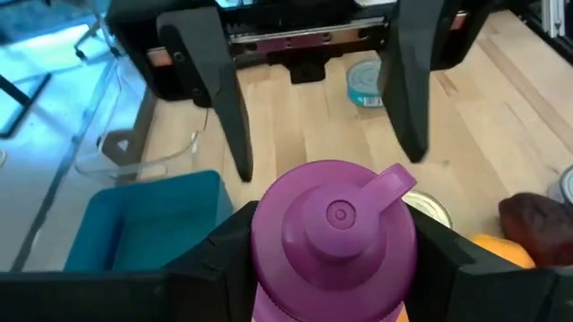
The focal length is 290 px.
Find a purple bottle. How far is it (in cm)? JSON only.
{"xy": [333, 237], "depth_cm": 6.9}
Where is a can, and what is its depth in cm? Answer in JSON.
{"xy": [363, 72], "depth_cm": 48.9}
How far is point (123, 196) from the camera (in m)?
0.406
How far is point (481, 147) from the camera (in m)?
0.400
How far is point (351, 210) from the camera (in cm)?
7.2
